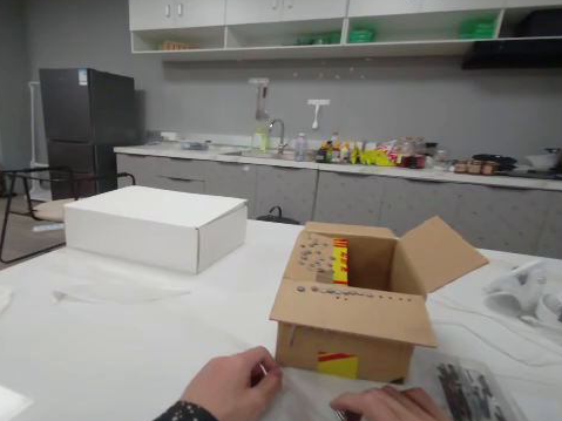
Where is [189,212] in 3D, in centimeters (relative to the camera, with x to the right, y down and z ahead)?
(-18.6, 0.3, 73.2)

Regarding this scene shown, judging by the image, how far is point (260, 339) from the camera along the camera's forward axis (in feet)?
1.86

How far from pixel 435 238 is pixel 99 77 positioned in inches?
117.14

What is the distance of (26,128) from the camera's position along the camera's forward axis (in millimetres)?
3657

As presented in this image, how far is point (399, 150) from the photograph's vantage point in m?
2.49

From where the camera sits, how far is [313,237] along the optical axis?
1.955 feet

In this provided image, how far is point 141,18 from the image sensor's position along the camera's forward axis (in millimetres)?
2546

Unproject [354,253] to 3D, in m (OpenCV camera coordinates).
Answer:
(0.120, 0.093, 0.640)

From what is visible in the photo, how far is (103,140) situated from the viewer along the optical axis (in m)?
2.75

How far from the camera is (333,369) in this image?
0.47 metres

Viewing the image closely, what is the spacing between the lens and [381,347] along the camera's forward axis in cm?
44.9

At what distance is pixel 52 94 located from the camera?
283.4cm

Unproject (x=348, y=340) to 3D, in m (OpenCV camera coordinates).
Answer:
(0.076, 0.198, 0.453)

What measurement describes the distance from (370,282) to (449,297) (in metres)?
0.17
